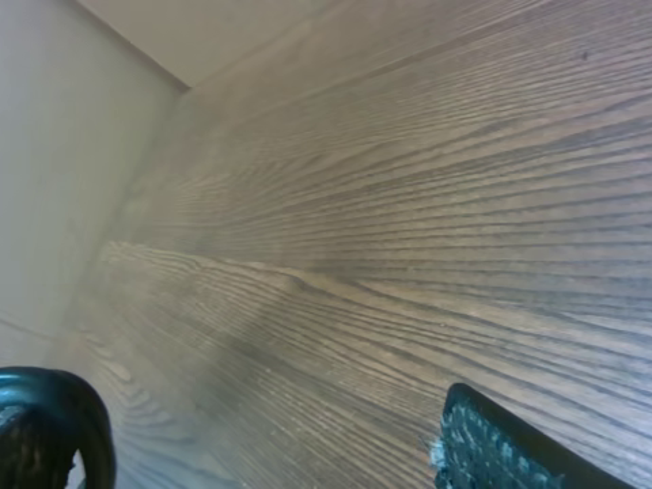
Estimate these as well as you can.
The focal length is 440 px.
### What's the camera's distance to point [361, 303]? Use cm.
30.4 cm.

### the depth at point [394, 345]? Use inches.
10.7 in.

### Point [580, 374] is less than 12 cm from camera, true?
No.

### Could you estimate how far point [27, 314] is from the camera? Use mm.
796 mm.

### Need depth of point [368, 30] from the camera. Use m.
0.470 m.

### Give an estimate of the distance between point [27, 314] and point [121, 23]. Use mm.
587 mm.

